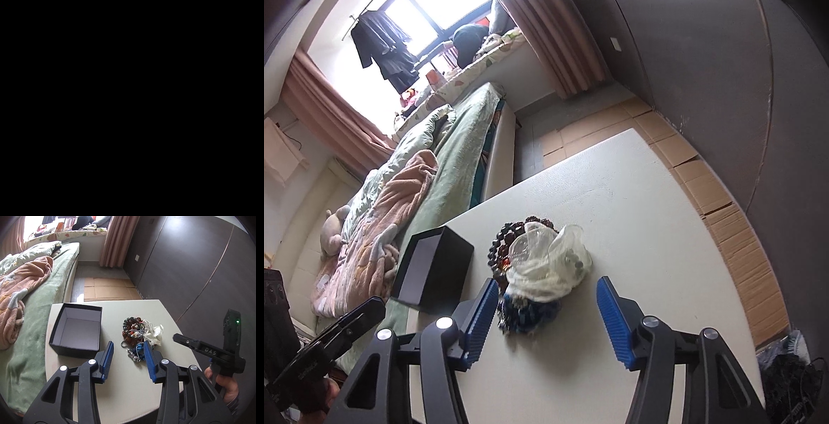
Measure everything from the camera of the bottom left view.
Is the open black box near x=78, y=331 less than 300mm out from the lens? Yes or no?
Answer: yes
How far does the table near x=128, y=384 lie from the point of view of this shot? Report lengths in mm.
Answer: Looks like 189mm.
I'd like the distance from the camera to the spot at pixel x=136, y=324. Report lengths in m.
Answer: I'd say 0.284m.
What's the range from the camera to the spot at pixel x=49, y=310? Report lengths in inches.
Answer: I'd estimate 10.0in.
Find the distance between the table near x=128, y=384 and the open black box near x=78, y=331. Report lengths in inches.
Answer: It's about 7.1in.
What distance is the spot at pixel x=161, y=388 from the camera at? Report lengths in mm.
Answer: Close to 194mm.
